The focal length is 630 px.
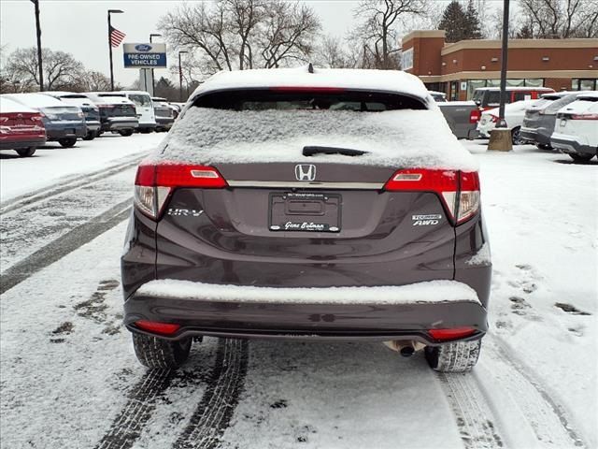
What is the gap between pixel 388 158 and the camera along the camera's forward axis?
273 cm

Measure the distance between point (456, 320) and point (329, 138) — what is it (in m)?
0.98

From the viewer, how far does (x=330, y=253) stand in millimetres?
2695

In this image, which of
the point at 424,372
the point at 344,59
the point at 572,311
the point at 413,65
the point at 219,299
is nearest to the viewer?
the point at 219,299

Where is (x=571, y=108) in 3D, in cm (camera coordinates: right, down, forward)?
(599, -254, 1379)

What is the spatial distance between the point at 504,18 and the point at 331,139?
16986mm

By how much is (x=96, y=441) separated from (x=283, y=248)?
1.19m

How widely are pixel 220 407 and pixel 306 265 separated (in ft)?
2.96

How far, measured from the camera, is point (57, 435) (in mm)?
2814

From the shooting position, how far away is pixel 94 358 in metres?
3.65

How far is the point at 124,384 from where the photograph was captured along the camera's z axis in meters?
3.32

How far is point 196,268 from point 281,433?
0.83 m

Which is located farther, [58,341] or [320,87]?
[58,341]

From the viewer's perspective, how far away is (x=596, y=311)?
14.7 feet

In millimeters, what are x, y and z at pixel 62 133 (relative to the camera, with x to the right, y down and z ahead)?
(-6919, -2661, 18328)

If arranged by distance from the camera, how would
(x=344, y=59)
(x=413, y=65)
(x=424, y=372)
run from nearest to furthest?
(x=424, y=372) → (x=413, y=65) → (x=344, y=59)

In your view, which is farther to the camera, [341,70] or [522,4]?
[522,4]

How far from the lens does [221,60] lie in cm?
5769

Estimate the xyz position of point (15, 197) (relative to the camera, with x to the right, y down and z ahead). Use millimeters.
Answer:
(-4442, -417, 9828)

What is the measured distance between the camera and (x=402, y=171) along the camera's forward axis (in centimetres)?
272

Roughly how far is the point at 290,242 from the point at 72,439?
4.27 feet

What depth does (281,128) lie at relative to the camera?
2.88m

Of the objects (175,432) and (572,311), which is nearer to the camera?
(175,432)
